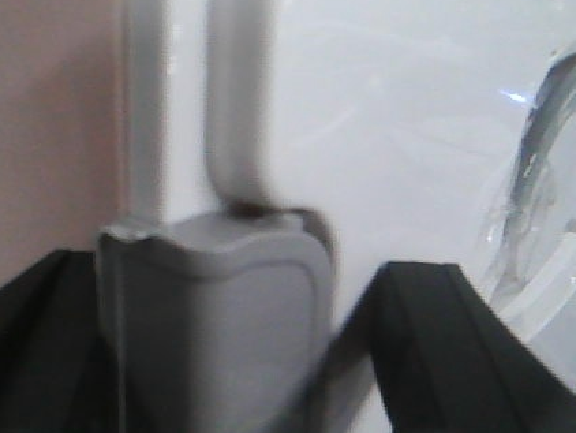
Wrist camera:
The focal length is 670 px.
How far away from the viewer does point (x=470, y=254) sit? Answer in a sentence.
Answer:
In camera coordinates, point (x=470, y=254) has a depth of 6.7 in.
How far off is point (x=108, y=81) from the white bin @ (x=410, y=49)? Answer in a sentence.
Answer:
From the white bin @ (x=410, y=49) to point (x=108, y=81) it is 2.0 in.
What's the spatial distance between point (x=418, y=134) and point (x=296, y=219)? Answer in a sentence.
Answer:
Measured in 3D, the distance from point (x=418, y=134) to point (x=296, y=219) is 1.4 in.
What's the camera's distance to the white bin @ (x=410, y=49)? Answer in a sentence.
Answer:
From the viewpoint of this photo, the white bin @ (x=410, y=49) is 4.4 in away.
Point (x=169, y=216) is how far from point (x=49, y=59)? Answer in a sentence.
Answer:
The vector from point (x=49, y=59) to point (x=169, y=216) has a length of 1.2 in.
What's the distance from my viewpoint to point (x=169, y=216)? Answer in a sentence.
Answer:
Point (x=169, y=216) lies at roughly 3.5 in from the camera.
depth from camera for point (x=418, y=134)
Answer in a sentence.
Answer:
The camera is separated from point (x=418, y=134) by 4.8 in.
